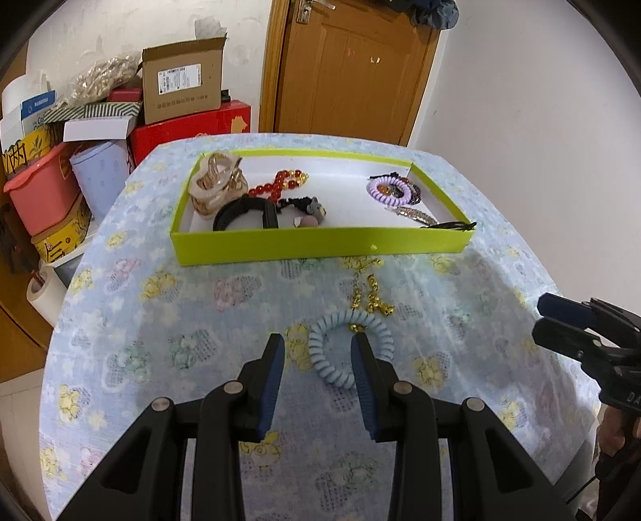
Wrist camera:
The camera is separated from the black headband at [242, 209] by 0.22 metres.
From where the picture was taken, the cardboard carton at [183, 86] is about 0.51 metres away.
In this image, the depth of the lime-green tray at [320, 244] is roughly 0.19 metres.
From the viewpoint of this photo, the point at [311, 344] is 0.14 metres away.
